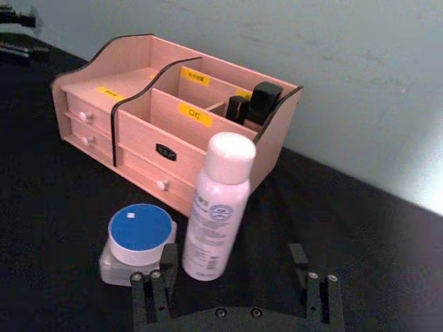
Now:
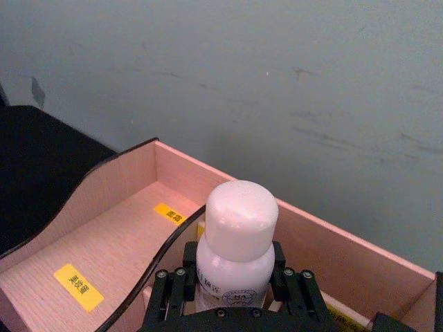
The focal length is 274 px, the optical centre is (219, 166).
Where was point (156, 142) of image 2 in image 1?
[152, 36]
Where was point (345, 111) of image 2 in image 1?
[268, 22]
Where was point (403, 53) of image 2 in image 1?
out of view
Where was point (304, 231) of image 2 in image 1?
[239, 78]
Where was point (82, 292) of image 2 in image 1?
[113, 95]
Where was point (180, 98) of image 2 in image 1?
[166, 19]
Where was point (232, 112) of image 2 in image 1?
[202, 28]
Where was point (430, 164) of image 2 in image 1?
[310, 52]
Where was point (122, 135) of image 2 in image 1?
hidden
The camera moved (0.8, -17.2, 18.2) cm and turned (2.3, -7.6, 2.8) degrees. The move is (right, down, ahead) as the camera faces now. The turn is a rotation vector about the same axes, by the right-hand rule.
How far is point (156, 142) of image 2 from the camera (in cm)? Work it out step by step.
In image 1: (152, 36)
Lens distortion: small
With the camera's turn undone = (152, 36) rotated by (-2.3, 7.6, -2.8) degrees = (185, 55)
Disparity in y = 55 - 142 = -87 px
Pixels from centre = 55 - 166 = -111 px
Depth = (focal length * move down - pixels from centre * move ahead) / disparity = (274 * (-17.2) - (-111) * 18.2) / (-87) = (-4712.8 - (-2020.2)) / (-87) = -2692.6 / (-87) = 30.9 cm
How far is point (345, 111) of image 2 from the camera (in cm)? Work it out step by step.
In image 1: (268, 22)
Lens distortion: small
With the camera's turn undone = (268, 22) rotated by (-2.3, 7.6, -2.8) degrees = (298, 28)
Disparity in y = 28 - 111 = -83 px
Pixels from centre = 28 - 166 = -138 px
Depth = (focal length * move down - pixels from centre * move ahead) / disparity = (274 * (-17.2) - (-138) * 18.2) / (-83) = (-4712.8 - (-2511.6)) / (-83) = -2201.2 / (-83) = 26.5 cm
